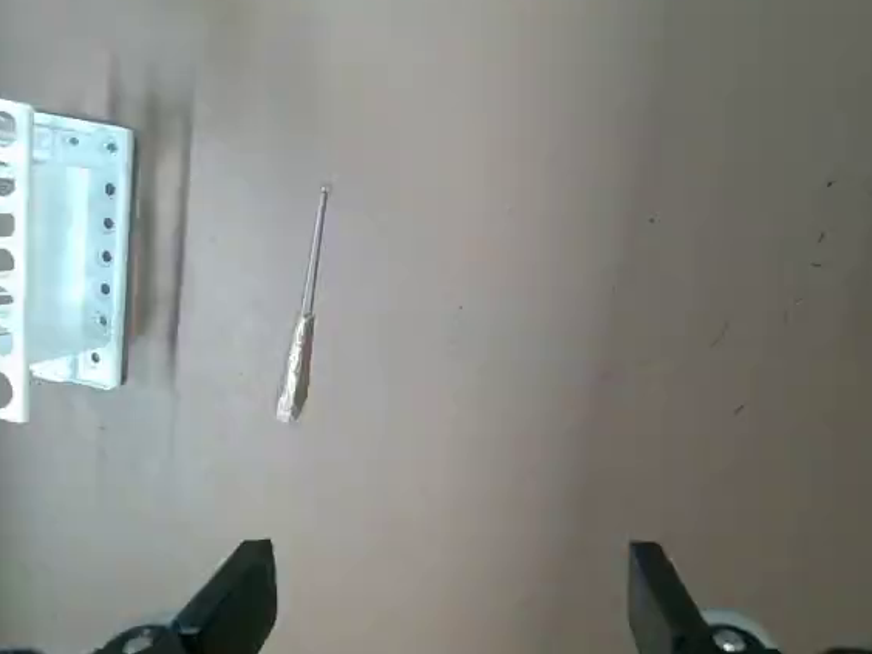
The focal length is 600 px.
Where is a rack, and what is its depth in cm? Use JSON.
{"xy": [62, 258], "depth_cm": 48.0}
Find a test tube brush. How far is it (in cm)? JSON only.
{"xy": [299, 331], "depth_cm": 48.8}
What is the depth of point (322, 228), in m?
0.47
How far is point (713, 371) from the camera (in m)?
0.45
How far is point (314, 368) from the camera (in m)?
0.49
